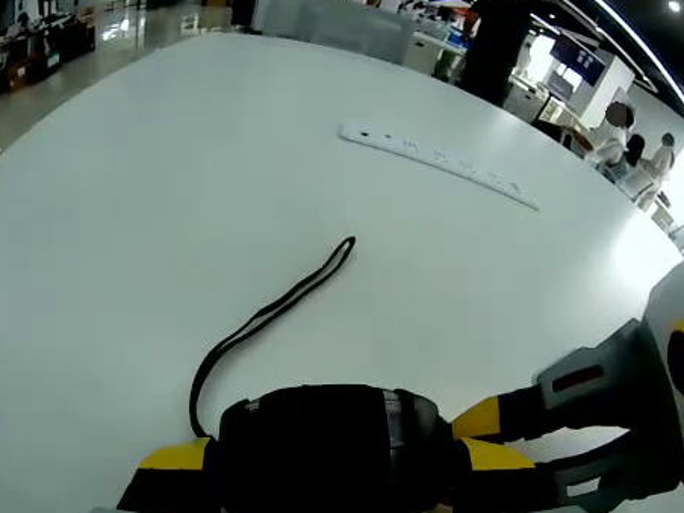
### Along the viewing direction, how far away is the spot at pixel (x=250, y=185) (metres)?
0.265 m

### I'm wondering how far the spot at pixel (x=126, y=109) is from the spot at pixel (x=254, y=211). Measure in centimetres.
29.1 cm

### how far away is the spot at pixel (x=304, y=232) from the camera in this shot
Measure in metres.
0.242 m

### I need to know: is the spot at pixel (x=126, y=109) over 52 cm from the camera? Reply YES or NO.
NO

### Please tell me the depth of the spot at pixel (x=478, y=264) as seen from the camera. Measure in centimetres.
26.3 cm

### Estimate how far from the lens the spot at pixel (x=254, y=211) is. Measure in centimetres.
24.7 cm

